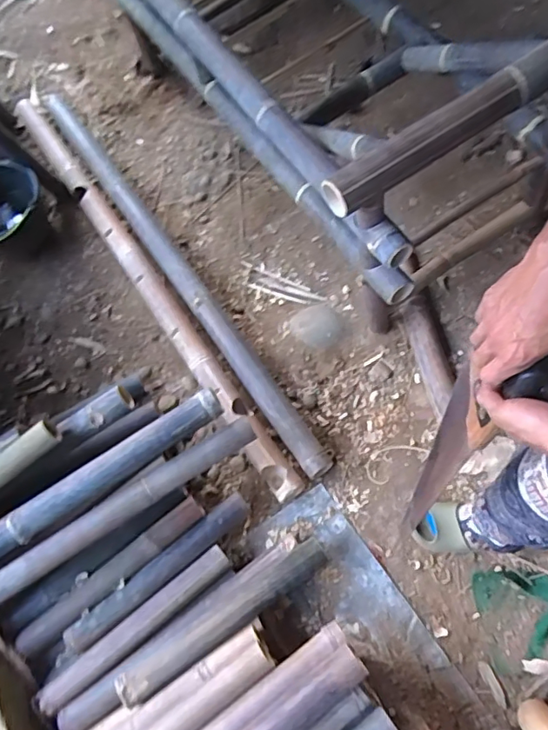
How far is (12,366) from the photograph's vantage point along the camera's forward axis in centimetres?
152.8

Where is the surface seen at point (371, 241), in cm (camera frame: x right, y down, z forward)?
(18.9, -24.0, 102.0)

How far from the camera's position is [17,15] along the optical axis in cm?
216.0

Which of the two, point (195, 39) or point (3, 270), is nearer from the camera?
point (195, 39)

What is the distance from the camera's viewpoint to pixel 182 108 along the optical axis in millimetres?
1860

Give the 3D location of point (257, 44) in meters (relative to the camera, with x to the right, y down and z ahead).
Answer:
(-0.060, -1.142, 1.880)

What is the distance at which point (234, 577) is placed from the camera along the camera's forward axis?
117.8 centimetres

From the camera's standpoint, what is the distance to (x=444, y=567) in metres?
1.195

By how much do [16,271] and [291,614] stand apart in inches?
51.55

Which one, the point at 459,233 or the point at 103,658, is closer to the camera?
the point at 103,658

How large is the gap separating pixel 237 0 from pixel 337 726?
7.071 ft

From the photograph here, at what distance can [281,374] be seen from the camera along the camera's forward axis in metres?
1.441

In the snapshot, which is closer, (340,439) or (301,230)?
(340,439)

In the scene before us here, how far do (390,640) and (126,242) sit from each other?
1259 mm

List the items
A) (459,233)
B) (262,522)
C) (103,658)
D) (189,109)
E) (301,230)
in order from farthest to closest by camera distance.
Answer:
(189,109)
(301,230)
(459,233)
(262,522)
(103,658)

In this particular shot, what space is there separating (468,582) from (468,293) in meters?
0.740

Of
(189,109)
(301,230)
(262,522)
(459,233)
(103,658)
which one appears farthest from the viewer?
(189,109)

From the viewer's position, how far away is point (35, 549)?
1071 millimetres

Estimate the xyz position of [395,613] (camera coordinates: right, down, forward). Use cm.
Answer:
(27.0, 55.4, 117.2)

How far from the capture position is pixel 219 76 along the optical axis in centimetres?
125.3

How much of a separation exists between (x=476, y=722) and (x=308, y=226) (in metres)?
1.324

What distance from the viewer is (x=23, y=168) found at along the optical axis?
1590mm

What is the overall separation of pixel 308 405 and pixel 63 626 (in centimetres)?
75.9
